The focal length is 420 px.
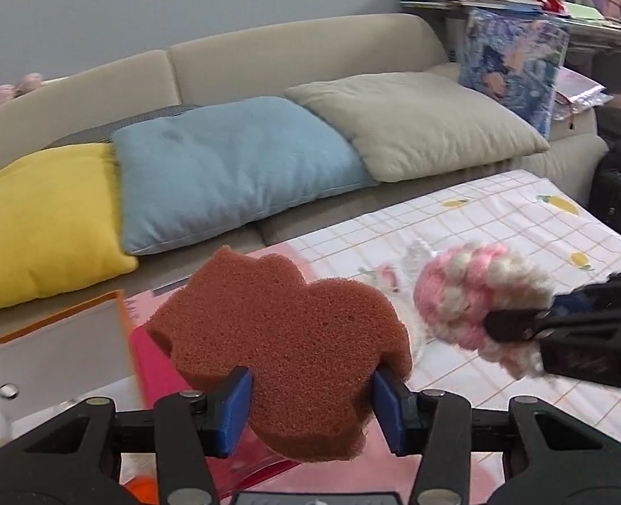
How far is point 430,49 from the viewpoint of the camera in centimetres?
139.3

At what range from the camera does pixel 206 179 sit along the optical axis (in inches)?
24.60

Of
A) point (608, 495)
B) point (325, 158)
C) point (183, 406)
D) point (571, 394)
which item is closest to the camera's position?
point (608, 495)

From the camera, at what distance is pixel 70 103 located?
40.86 inches

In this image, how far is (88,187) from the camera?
64.4 centimetres

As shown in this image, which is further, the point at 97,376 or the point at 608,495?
the point at 97,376

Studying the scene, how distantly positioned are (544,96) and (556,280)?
0.595 metres

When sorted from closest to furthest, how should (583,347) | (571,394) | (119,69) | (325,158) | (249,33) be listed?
(583,347)
(571,394)
(325,158)
(119,69)
(249,33)

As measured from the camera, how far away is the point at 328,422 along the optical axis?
13.5 cm

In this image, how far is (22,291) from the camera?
20.68 inches

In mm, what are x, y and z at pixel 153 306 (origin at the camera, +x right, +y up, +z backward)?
(-208, -69, -534)

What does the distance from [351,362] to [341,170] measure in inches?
22.49

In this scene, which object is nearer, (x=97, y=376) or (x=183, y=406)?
(x=183, y=406)

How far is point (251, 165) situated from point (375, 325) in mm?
532

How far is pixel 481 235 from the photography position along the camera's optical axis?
23.28 inches

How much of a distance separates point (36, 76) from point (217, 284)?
1.342 meters

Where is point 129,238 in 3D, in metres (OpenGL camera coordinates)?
(-0.259, 0.023, -0.572)

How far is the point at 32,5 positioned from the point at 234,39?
0.692 m

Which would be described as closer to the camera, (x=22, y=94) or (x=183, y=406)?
(x=183, y=406)

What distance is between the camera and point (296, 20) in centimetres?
135.8

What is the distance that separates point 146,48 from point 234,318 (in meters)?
1.351

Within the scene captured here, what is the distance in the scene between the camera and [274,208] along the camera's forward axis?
659 millimetres

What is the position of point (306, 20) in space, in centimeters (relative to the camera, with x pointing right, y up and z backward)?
(-1.5, 77.8, -127.4)
